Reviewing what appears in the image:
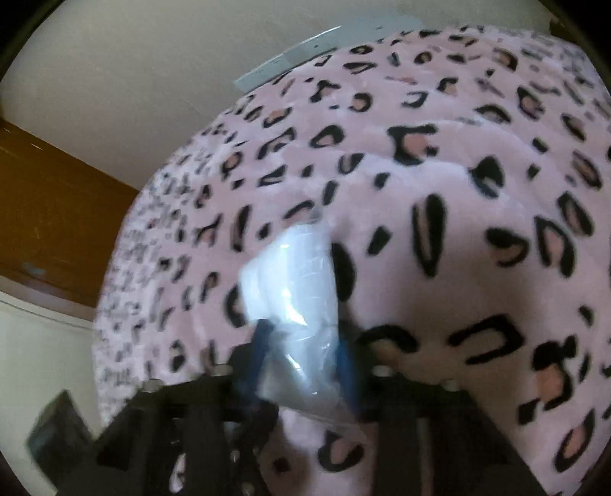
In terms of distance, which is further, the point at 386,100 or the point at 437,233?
the point at 386,100

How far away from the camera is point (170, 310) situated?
0.690 feet

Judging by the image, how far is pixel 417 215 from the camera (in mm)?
109

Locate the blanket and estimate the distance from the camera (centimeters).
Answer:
(458, 190), 10.0 centimeters

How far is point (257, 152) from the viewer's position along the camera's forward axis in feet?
0.728

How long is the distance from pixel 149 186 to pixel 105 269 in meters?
1.166

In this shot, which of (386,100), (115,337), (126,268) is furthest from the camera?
(126,268)

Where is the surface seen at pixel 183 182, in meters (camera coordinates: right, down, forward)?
(-0.187, -0.130, 0.325)

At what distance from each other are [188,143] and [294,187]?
346 mm

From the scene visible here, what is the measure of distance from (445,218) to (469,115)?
101 millimetres

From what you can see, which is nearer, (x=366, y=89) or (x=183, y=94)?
(x=366, y=89)

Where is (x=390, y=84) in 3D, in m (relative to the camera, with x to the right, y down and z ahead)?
(0.084, -0.167, 0.159)

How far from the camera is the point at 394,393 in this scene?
0.066 metres

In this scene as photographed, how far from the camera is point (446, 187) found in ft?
0.343

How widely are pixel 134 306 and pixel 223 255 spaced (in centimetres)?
20.9

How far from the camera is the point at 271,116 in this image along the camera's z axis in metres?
0.239

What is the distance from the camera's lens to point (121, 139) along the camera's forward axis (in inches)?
36.48

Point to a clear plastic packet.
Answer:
(296,317)

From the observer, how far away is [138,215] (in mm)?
439
